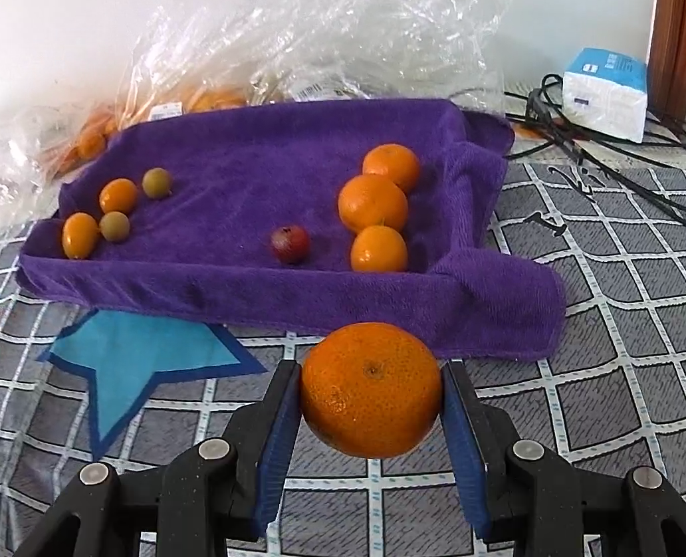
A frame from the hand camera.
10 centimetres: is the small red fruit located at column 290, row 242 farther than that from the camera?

Yes.

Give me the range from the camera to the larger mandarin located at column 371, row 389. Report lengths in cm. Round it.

Roughly 10 centimetres.

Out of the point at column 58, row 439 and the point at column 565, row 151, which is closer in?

The point at column 58, row 439.

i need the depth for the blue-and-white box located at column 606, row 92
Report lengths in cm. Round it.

Roughly 30 centimetres.

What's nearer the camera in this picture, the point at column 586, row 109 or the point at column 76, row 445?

The point at column 76, row 445.

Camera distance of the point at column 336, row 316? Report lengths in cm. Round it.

Roughly 20 centimetres.

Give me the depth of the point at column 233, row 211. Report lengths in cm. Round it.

Roughly 30 centimetres.

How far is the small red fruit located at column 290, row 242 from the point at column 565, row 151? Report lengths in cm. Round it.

Roughly 25 centimetres.

